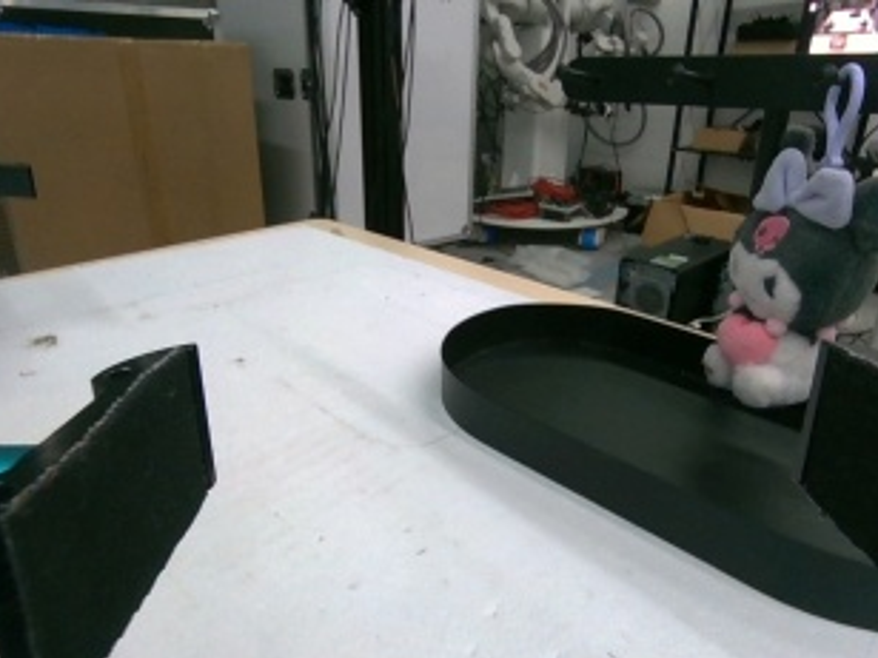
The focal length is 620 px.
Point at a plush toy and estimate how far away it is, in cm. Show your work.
Location: (828, 220)
Edge pixels: (750, 216), (864, 296)
Apparent size = √((864 − 750)² + (296 − 216)²) = 139 px
Physical size ≈ 6.3 cm
Distance = focal length × physical size ÷ apparent size = 620 × 6.3 ÷ 139 = 28.1 cm
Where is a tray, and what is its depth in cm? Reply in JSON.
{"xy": [577, 388], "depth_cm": 39.3}
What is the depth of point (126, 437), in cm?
7.0
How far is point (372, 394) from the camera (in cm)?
38.9
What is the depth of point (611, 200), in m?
3.41
